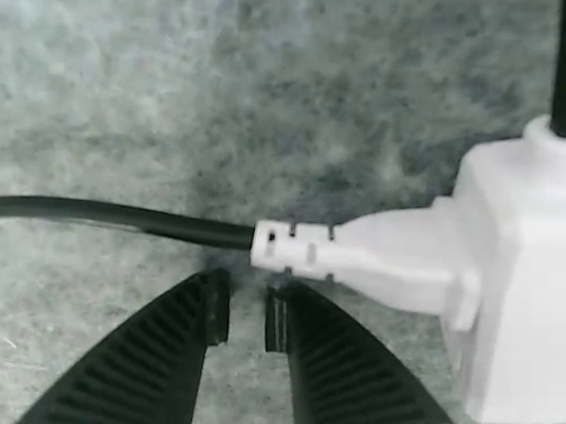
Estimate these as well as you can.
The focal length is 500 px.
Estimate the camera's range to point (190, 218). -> 10.1 centimeters
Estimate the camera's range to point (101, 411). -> 8.2 centimeters
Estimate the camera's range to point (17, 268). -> 11.8 centimeters
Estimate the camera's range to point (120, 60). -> 8.8 centimeters
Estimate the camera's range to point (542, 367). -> 9.1 centimeters
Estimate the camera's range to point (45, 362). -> 13.8 centimeters
